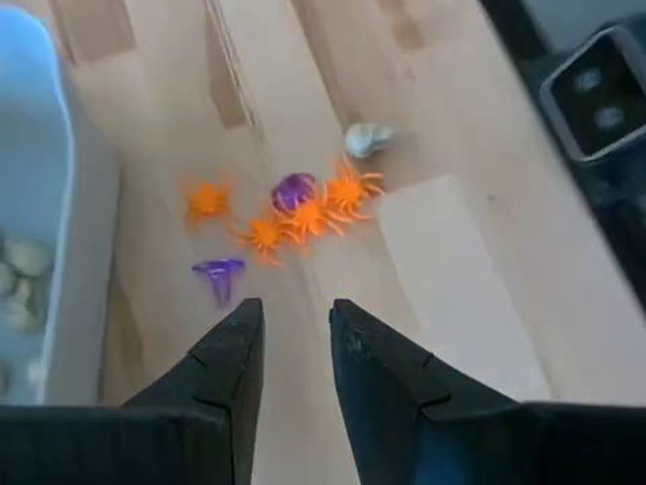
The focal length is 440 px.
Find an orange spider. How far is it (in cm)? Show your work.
Position in the image: (349, 189)
Endpoints: (337, 220), (360, 174)
Span in pixels = sqrt((360 - 337)^2 + (220 - 174)^2) = 51 px
Real span: about 2.5 cm
Depth = focal length * real span / span in pixels = 440 * 2.5 / 51 = 21.6 cm
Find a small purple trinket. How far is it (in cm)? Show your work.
Position in the image: (218, 270)
Endpoints: (211, 283), (241, 260)
Span in pixels = sqrt((241 - 211)^2 + (283 - 260)^2) = 38 px
Real span: about 1.8 cm
Depth = focal length * real span / span in pixels = 440 * 1.8 / 38 = 20.8 cm
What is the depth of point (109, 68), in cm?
23.6
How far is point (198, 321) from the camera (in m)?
0.200
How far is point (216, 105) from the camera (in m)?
0.226
